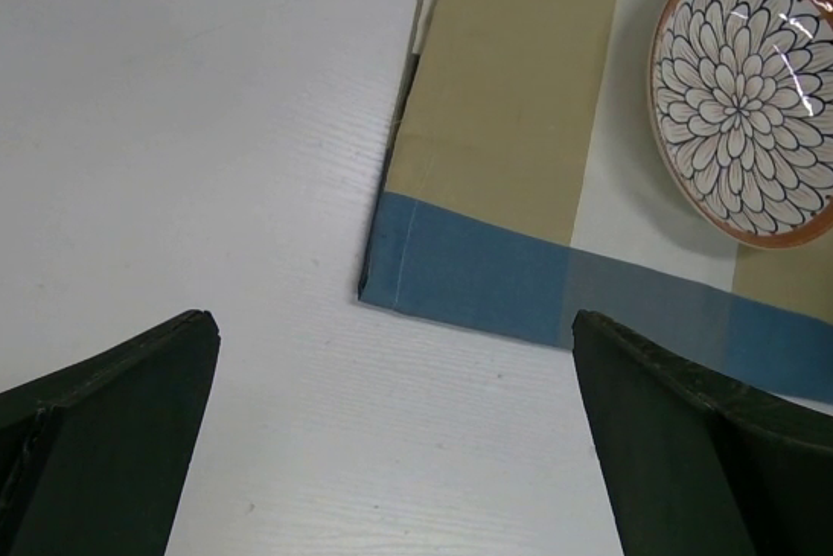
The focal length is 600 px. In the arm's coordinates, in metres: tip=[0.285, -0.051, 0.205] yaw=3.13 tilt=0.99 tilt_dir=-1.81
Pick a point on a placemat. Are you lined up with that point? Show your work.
Placemat: pixel (520, 143)
Where the gripper would land, going straight down: (298, 308)
Gap right in the image ~ 0.138 m
Gap up in the image ~ 0.102 m
Image right, in the arm's axes = (cos(yaw), sin(yaw)) = (cos(3.13), sin(3.13)) = (-1.000, 0.012)
Image up, in the arm's axes = (-sin(yaw), cos(yaw)) = (-0.012, -1.000)
Move = gap right * image right + gap up * image up = 0.138 * (-1.000, 0.012) + 0.102 * (-0.012, -1.000) = (-0.139, -0.100) m
Goal = tip + move = (0.285, -0.051) + (-0.139, -0.100) = (0.146, -0.151) m
Length of the move = sqrt((-0.139)**2 + (-0.100)**2) = 0.171 m
Lined up (within 0.02 m)? 0.171 >= 0.02, so no
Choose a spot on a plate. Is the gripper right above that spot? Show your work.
Plate: pixel (760, 95)
Where the gripper would land, going straight down: (298, 308)
Gap right in the image ~ 0.334 m
Gap up in the image ~ 0.151 m
Image right, in the arm's axes = (cos(yaw), sin(yaw)) = (cos(3.13), sin(3.13)) = (-1.000, 0.012)
Image up, in the arm's axes = (-sin(yaw), cos(yaw)) = (-0.012, -1.000)
Move = gap right * image right + gap up * image up = 0.334 * (-1.000, 0.012) + 0.151 * (-0.012, -1.000) = (-0.336, -0.147) m
Goal = tip + move = (0.285, -0.051) + (-0.336, -0.147) = (-0.051, -0.198) m
Length of the move = sqrt((-0.336)**2 + (-0.147)**2) = 0.367 m
Lined up (within 0.02 m)? 0.367 >= 0.02, so no
